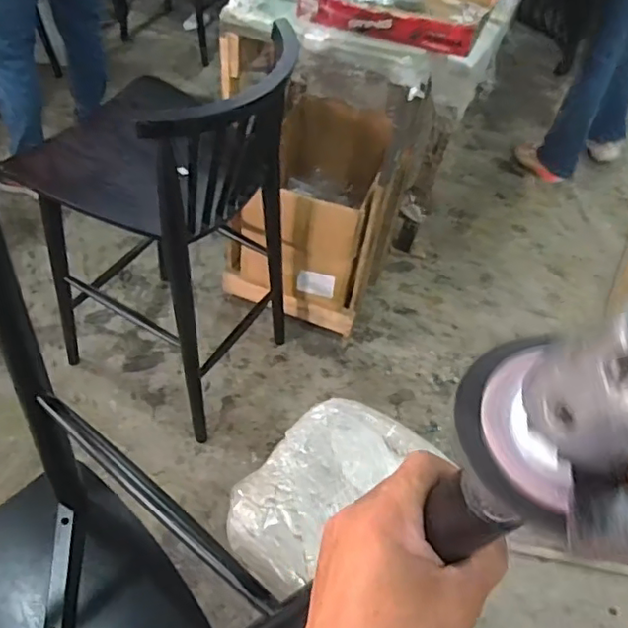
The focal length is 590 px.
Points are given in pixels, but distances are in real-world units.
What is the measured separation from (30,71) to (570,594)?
2.006m

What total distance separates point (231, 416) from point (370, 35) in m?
0.961

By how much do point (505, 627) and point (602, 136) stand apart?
1878mm

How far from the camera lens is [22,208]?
75.18 inches

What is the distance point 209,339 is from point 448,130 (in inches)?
35.58

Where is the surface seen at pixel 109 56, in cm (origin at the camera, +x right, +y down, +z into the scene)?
(-64.5, -80.1, 185.0)

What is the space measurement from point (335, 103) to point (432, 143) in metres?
0.304

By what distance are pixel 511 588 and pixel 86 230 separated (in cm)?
165.8

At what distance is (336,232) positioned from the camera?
58.03 inches

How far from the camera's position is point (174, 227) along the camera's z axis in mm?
1024

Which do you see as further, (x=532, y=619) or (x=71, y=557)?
(x=532, y=619)

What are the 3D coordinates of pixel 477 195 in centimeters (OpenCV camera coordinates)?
(62.4, -45.5, 235.9)

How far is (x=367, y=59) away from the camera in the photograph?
45.23 inches

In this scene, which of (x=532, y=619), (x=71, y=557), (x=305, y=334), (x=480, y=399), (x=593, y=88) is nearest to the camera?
(x=480, y=399)

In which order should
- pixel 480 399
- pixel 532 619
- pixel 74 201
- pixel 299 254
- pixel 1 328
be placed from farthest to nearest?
pixel 299 254, pixel 532 619, pixel 74 201, pixel 1 328, pixel 480 399

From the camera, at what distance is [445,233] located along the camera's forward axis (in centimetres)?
212.5

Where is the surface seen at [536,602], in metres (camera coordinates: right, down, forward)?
(0.489, 0.640, 1.303)

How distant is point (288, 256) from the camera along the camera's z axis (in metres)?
1.579

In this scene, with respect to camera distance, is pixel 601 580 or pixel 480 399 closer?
pixel 480 399

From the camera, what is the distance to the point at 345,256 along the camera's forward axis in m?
1.538

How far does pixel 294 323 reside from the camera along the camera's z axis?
5.852ft

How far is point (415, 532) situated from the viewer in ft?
0.891
